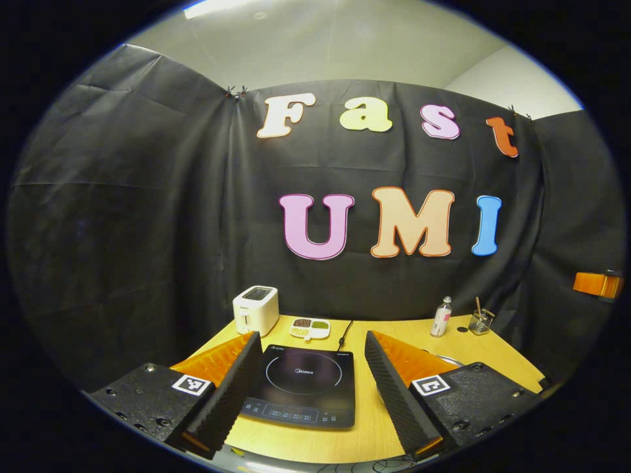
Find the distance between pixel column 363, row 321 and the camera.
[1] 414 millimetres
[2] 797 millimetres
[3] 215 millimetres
2
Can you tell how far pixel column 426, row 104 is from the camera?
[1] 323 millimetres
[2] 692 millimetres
2
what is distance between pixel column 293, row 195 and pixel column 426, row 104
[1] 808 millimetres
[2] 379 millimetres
1
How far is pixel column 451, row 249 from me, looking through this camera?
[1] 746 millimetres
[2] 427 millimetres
1
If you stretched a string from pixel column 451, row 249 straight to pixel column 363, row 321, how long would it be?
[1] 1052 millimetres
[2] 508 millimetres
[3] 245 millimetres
2
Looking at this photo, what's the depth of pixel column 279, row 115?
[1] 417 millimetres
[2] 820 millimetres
2
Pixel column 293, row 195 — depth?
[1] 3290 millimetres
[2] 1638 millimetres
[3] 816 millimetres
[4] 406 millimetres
3
